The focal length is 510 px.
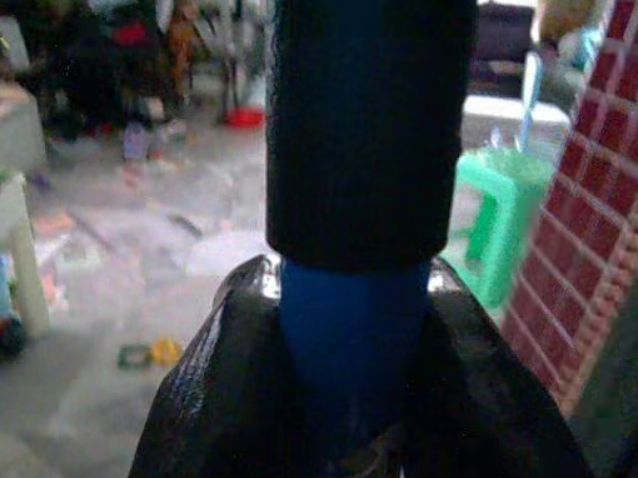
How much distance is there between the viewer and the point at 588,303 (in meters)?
0.571

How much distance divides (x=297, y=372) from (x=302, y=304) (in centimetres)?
1.1

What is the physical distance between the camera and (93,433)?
39.69 inches

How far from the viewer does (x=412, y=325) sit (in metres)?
0.066

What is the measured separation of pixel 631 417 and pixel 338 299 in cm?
67.5

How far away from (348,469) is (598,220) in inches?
22.67

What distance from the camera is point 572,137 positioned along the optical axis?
62.5 cm

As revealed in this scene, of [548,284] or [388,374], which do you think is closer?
[388,374]

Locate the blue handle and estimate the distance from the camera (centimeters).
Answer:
[349,334], 6.3 centimeters

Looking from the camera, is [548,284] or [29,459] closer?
[548,284]

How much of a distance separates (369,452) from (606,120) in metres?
0.598

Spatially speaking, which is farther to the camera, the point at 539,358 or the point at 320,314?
the point at 539,358

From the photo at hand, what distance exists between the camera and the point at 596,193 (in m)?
0.573

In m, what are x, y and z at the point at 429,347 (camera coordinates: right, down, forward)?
(0.015, 0.015, 0.069)

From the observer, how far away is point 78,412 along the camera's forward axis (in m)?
1.051

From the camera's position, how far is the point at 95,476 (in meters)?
0.928

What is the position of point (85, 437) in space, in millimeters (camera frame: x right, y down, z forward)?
(-470, 399, 998)

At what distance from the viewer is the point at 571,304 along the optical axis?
60.1 centimetres
